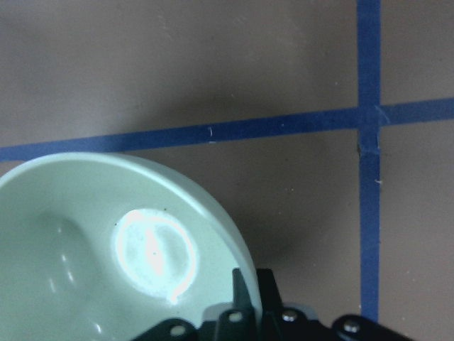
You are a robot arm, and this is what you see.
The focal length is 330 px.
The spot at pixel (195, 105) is 0.0 centimeters above the work surface.
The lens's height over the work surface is 17.2 centimeters.
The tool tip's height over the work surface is 4.0 centimeters.
